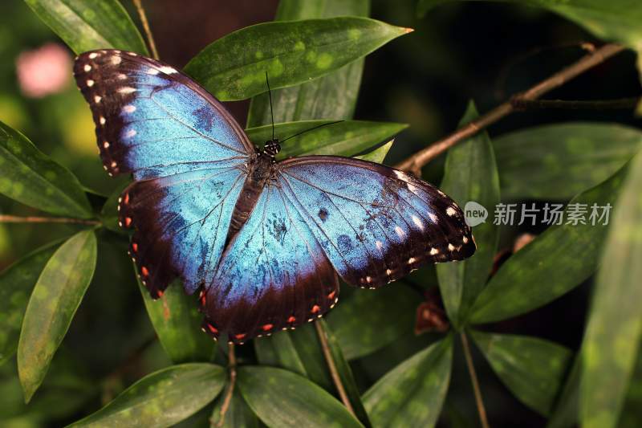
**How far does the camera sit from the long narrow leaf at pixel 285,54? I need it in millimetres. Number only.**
229

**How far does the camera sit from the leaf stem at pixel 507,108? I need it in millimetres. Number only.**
245

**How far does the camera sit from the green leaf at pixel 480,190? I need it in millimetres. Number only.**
247

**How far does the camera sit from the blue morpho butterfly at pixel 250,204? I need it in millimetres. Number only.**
251

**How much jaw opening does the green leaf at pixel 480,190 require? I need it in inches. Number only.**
0.7

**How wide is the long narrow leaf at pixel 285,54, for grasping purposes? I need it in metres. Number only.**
0.017

